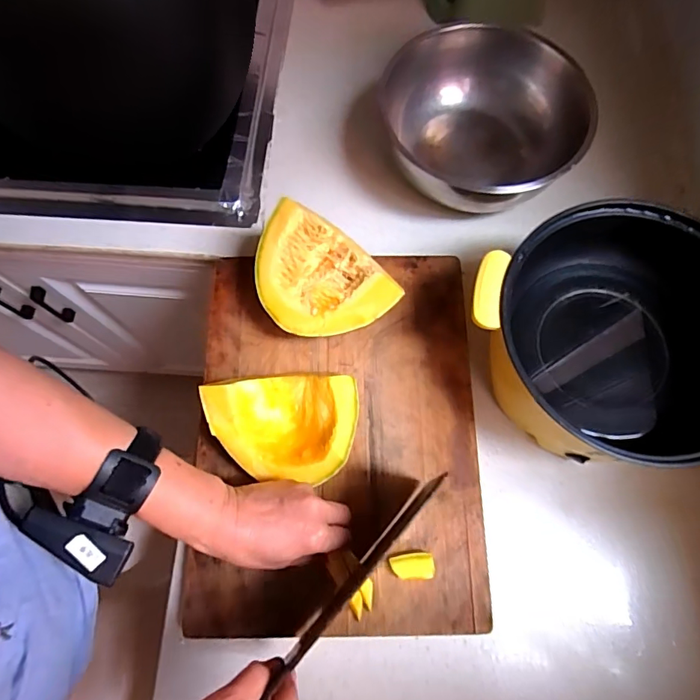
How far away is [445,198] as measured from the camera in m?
0.53

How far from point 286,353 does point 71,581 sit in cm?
26.4

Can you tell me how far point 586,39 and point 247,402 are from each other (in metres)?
0.82

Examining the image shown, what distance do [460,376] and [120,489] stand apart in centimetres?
32.1

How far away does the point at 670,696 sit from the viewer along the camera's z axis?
0.43 meters

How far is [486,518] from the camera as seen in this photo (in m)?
0.48

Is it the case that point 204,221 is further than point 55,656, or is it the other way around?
point 204,221

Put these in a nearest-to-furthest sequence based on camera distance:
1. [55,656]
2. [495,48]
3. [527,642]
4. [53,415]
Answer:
[53,415] → [55,656] → [527,642] → [495,48]

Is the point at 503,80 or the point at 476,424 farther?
the point at 503,80

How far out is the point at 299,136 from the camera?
23.87 inches

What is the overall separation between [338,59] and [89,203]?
1.221 feet

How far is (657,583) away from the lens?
1.516ft

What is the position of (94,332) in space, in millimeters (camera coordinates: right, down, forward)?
(-482, -33, 899)

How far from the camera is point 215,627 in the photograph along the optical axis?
1.385 feet

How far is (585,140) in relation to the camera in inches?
19.45

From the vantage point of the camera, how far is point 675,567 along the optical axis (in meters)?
0.46

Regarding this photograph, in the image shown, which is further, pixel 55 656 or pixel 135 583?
pixel 135 583

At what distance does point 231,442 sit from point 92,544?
14.0cm

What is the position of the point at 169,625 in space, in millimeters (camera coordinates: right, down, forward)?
(-165, 251, 435)

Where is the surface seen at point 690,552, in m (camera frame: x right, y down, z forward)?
(0.330, 0.196, 0.463)

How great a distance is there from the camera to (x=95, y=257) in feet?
1.93

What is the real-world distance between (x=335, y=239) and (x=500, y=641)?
0.41 meters

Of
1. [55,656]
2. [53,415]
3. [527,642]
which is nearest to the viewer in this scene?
[53,415]
